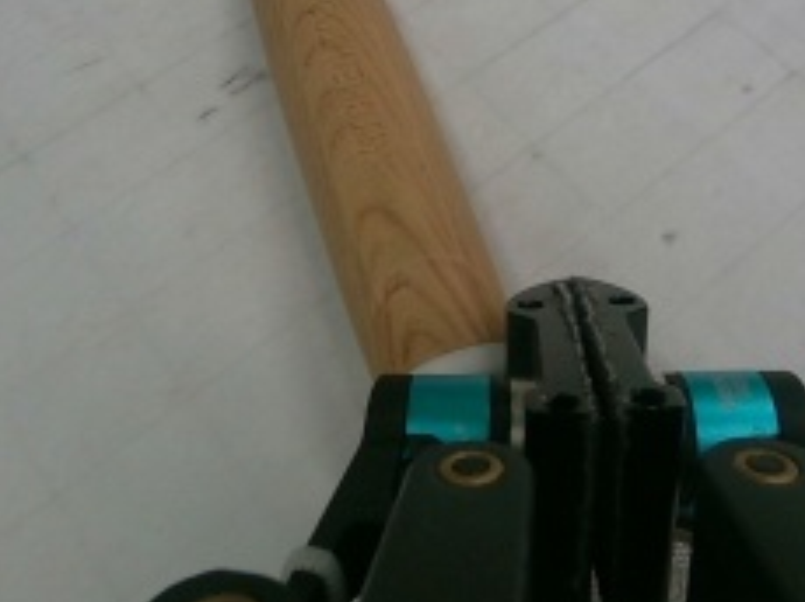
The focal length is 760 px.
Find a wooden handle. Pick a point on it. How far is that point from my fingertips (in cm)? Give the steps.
Where the fingertips would meet: at (549, 362), depth ≈ 11.2 cm
Wooden handle: at (411, 257), depth ≈ 11.2 cm
Ahead = object depth − fingertip depth = 11.2 − 11.2 = 0.0 cm
Right of the fingertips ≈ -2.0 cm
Down from the fingertips ≈ -1.5 cm
Distance = √(ahead² + right² + down²) = √(0.0² + (-2.0)² + (-1.5)²) = 2.5 cm
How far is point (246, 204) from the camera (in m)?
0.13
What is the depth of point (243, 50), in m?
0.14
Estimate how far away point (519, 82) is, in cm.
14.1
